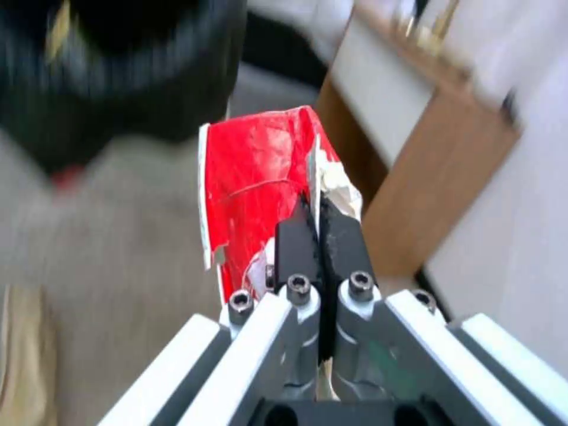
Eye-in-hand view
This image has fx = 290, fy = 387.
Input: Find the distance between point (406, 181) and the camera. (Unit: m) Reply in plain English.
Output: From the viewpoint of this photo, point (406, 181) is 0.684 m away.
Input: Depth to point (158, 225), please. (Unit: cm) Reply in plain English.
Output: From the lens, point (158, 225) is about 64.3 cm away.
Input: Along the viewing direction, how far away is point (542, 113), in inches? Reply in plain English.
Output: The range from the camera to point (542, 113) is 27.2 in.
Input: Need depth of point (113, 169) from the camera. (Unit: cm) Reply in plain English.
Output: The range from the camera to point (113, 169) is 68.3 cm.
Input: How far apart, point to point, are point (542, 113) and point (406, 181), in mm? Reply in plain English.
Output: In the real scene, point (542, 113) and point (406, 181) are separated by 353 mm, point to point.
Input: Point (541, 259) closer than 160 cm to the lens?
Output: yes
